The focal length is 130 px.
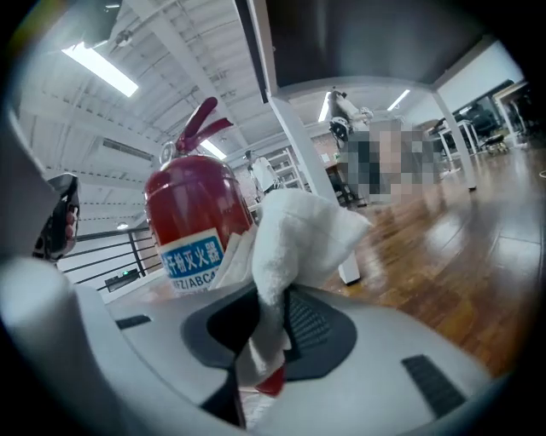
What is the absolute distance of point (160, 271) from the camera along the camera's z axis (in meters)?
1.93

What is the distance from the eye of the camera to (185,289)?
0.10 meters

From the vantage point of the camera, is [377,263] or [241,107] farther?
[241,107]

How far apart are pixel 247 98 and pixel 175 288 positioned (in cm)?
370.0

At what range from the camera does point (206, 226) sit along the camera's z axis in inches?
4.53

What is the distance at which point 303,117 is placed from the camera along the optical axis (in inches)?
144.65

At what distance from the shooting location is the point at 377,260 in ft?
1.36

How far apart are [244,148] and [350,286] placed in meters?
4.53

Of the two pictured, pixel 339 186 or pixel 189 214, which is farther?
pixel 339 186

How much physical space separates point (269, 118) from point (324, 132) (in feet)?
7.27

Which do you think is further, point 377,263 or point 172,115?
point 172,115

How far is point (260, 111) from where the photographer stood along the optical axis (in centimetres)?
296.7

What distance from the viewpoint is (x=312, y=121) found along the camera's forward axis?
13.283 ft

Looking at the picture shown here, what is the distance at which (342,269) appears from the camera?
0.36 metres

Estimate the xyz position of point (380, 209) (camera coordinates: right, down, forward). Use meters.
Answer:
(1.028, -0.062, 1.035)

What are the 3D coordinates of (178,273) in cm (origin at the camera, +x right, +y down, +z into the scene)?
(-9.3, 5.7, 10.3)

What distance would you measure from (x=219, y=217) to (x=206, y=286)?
6.9 centimetres
